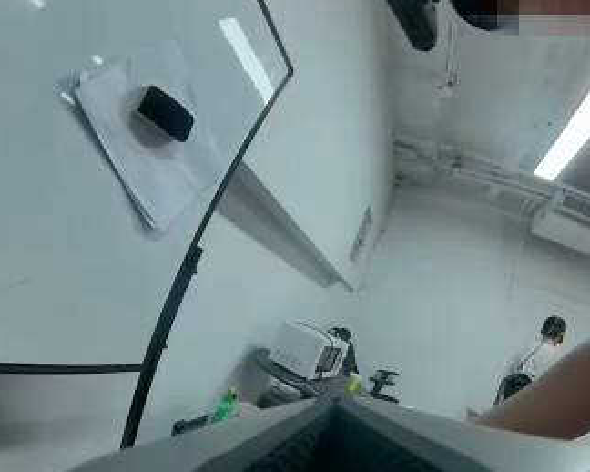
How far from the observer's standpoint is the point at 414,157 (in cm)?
295.5

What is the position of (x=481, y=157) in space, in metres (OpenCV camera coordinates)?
(1.837, -0.847, 2.355)

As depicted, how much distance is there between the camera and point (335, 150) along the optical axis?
64.49 inches

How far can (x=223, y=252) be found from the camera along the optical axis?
1217mm

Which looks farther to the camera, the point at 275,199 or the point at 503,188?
the point at 503,188

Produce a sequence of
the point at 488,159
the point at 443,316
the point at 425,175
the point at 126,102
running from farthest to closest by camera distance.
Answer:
the point at 425,175, the point at 443,316, the point at 488,159, the point at 126,102

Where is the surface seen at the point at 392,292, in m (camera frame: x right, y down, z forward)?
(1.156, 0.668, 3.077)

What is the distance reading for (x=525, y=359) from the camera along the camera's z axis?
1306 mm

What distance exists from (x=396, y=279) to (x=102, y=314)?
3.103 m

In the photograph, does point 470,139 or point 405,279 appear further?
point 405,279

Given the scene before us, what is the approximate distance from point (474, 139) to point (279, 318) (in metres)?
2.594

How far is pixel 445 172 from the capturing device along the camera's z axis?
9.675ft

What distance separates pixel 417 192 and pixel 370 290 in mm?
1464

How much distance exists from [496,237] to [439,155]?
1.289 m

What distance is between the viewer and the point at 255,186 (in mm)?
1165

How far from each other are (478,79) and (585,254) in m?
2.509

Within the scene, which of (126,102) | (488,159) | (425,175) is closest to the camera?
(126,102)

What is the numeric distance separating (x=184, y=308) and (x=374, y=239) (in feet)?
8.495

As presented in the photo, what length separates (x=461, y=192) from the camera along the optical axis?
318.6 centimetres

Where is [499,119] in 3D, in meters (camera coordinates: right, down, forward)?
(1.854, -1.162, 2.072)

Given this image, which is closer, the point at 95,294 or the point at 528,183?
the point at 95,294

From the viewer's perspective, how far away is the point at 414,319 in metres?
2.878

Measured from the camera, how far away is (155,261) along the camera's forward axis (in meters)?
0.562
